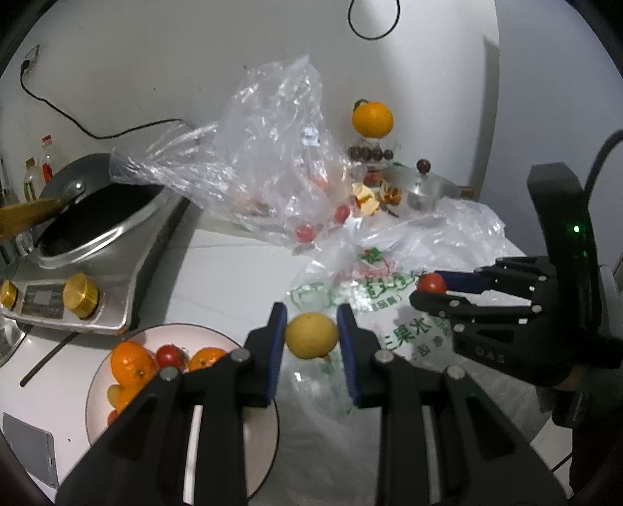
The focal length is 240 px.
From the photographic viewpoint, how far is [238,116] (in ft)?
0.792

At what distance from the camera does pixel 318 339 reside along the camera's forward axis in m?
0.104

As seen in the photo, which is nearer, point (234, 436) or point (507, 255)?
point (234, 436)

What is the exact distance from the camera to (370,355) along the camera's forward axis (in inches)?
3.19

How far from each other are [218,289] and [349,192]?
0.245 m

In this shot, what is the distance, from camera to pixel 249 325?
0.234 m

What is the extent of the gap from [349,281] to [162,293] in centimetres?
23.6

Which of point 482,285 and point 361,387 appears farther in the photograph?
point 482,285

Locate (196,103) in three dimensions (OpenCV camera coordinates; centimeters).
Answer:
(-26.7, -34.9, 43.8)

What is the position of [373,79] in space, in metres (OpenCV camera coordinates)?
(0.170, -0.462, 0.504)

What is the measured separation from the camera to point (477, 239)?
0.259m

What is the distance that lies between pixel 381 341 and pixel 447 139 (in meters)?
0.763

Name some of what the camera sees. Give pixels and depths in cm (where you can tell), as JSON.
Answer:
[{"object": "tomato", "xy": [170, 355], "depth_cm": 16.6}, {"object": "cooker", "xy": [90, 249]}, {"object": "white plate", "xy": [260, 445], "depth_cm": 12.2}, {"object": "yellow citrus fruit", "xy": [312, 336], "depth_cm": 10.4}, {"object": "crumpled clear bag", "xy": [273, 164]}, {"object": "steel lid", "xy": [425, 193]}]

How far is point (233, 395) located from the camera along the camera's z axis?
2.27 inches

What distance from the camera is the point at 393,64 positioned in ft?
1.584

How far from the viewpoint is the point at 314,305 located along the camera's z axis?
240mm

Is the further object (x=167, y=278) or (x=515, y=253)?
(x=515, y=253)

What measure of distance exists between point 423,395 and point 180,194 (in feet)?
1.209
